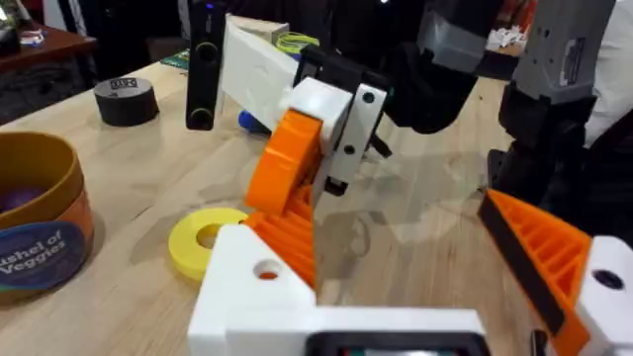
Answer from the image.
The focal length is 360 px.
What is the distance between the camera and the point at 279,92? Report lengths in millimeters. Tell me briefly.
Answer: Estimated at 277 mm.
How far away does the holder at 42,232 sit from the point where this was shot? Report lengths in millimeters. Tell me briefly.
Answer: Depth: 286 mm.
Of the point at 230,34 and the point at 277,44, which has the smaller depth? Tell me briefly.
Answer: The point at 230,34 is the nearer one.
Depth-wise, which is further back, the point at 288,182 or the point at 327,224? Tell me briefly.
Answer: It's the point at 327,224.
